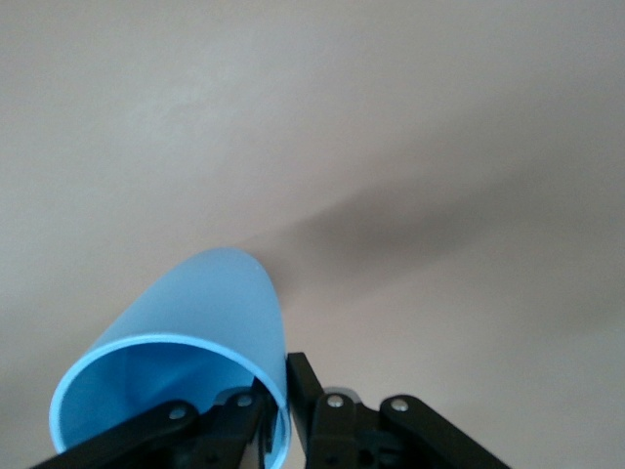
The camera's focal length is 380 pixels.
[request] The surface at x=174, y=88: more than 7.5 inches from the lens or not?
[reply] yes
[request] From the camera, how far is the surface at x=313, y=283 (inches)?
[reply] Looks like 16.6 inches.
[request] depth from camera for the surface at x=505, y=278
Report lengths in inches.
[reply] Approximately 16.3 inches.
